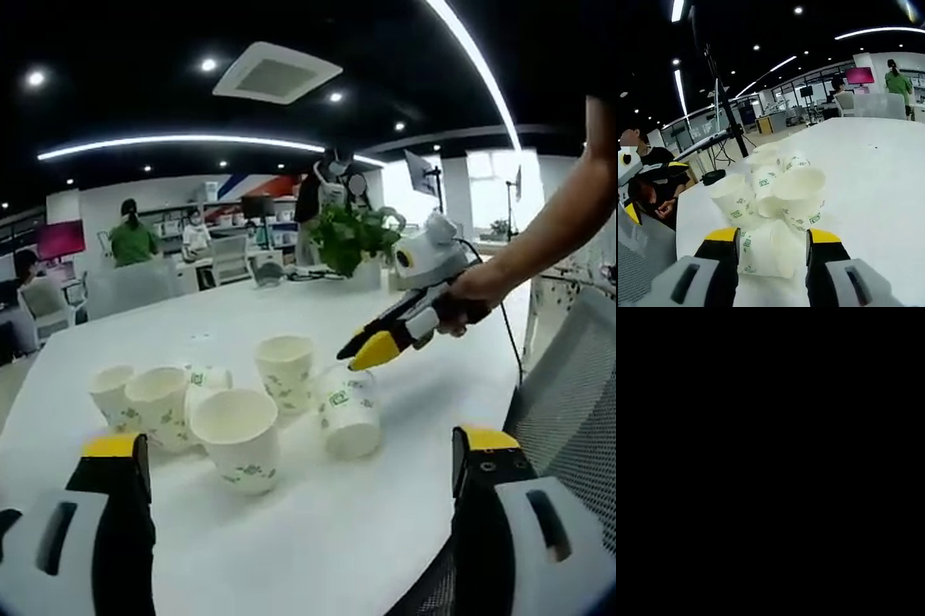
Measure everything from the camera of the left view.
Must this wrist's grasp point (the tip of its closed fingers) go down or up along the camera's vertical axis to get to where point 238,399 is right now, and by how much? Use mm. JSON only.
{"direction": "down", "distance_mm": 34}

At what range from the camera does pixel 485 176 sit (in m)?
4.253

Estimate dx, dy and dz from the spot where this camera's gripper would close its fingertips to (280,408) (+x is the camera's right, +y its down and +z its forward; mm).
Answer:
(-26, 74, 193)

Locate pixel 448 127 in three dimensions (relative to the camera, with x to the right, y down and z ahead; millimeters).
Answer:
(2738, -3447, 3850)

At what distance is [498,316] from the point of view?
0.546m

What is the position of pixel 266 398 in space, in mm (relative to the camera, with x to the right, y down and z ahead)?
(-36, 79, 227)

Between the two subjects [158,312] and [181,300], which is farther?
[181,300]

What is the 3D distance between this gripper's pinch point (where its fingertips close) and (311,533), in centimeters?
13.5

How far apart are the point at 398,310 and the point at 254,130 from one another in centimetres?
468.8

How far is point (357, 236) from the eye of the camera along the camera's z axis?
83.4cm

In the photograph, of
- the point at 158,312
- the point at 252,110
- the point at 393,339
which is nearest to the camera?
the point at 393,339

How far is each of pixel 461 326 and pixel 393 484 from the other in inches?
7.94

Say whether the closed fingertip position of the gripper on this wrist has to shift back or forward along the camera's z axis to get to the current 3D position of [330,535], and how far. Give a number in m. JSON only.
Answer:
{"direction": "forward", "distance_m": 0.033}

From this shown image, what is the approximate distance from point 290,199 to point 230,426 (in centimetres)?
660.3

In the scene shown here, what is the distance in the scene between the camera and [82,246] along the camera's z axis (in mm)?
2085

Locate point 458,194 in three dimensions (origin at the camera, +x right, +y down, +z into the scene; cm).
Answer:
(327.2, -243.5, 484.2)

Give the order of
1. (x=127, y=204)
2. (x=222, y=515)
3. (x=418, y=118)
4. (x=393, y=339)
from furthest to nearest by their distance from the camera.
(x=418, y=118) > (x=127, y=204) > (x=393, y=339) > (x=222, y=515)

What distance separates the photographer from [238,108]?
2.968m

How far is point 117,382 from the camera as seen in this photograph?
0.847ft

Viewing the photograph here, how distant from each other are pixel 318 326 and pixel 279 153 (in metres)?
5.927

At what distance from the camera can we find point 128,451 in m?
0.076

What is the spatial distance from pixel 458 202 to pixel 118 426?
247.49 inches

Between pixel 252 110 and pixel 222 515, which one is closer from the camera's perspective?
pixel 222 515

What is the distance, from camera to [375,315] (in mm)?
660

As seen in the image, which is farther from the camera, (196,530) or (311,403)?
(311,403)

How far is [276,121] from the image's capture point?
11.900 feet

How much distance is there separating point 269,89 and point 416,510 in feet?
10.071
